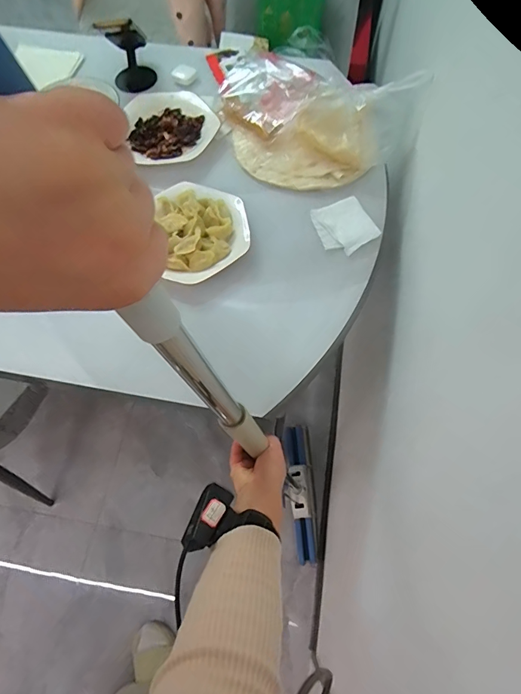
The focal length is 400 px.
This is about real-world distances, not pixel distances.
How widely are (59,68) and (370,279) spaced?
2.693ft

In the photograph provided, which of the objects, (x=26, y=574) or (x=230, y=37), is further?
(x=230, y=37)

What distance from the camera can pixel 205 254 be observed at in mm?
645

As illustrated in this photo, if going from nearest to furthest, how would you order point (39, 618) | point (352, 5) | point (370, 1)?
1. point (39, 618)
2. point (352, 5)
3. point (370, 1)

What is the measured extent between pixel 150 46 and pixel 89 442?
1070 millimetres

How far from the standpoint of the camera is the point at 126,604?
1.061 metres

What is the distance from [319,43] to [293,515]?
4.614ft

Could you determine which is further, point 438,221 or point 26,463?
point 26,463

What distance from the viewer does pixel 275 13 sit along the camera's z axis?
3.929 ft

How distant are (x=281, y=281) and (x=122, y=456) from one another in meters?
0.839

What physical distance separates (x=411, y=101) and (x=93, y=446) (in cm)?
120.5

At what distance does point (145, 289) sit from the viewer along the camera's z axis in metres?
0.168

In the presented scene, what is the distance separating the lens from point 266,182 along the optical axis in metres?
0.751

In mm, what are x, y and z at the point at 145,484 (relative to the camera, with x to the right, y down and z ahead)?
(-342, 410, 1199)

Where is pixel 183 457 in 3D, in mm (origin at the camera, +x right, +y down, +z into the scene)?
(-236, 339, 1231)

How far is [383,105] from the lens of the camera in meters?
0.741

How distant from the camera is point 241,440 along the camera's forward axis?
21.78 inches

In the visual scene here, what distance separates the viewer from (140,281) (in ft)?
0.528

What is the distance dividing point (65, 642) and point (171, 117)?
1.281 m

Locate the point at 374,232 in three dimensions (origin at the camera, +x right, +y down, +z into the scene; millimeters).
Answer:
(194, -196, 687)

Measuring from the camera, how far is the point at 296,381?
593mm

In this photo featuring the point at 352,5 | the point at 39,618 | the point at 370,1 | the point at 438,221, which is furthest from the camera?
the point at 370,1

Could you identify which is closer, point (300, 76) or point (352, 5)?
point (300, 76)
